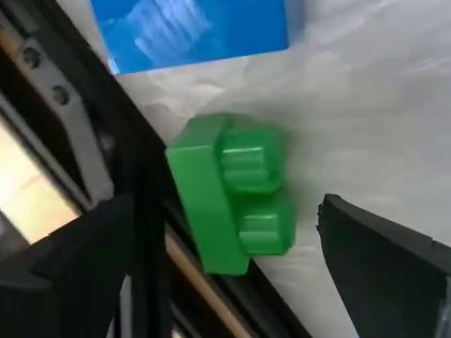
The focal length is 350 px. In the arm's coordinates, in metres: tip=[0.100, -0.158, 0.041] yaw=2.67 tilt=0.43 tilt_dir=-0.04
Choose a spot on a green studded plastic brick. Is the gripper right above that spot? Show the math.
Green studded plastic brick: at (226, 152)
Spot straight below the gripper: (234, 172)
Offset right in the image ≈ -0.005 m
Offset up in the image ≈ 0.007 m
Image right, in the arm's axes = (cos(yaw), sin(yaw)) = (cos(2.67), sin(2.67)) = (-0.891, 0.454)
Image up, in the arm's axes = (-sin(yaw), cos(yaw)) = (-0.454, -0.891)
Move = offset right × image right + offset up × image up = -0.005 × (-0.891, 0.454) + 0.007 × (-0.454, -0.891) = (0.001, -0.009) m
Target = tip + move = (0.100, -0.158) + (0.001, -0.009) = (0.101, -0.167) m
Distance to move = √(0.001² + (-0.009)²) = 0.009 m
Lined up (within 0.02 m)? 0.009 < 0.02, so yes
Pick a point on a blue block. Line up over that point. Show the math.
Blue block: at (187, 6)
Spot straight below the gripper: (234, 172)
Offset right in the image ≈ -0.015 m
Offset up in the image ≈ 0.058 m
Image right, in the arm's axes = (cos(yaw), sin(yaw)) = (cos(2.67), sin(2.67)) = (-0.891, 0.454)
Image up, in the arm's axes = (-sin(yaw), cos(yaw)) = (-0.454, -0.891)
Move = offset right × image right + offset up × image up = -0.015 × (-0.891, 0.454) + 0.058 × (-0.454, -0.891) = (-0.013, -0.058) m
Target = tip + move = (0.100, -0.158) + (-0.013, -0.058) = (0.087, -0.216) m
Distance to move = √((-0.013)² + (-0.058)²) = 0.059 m
Already lined up (within 0.02 m)? 0.059 ≥ 0.02, so no
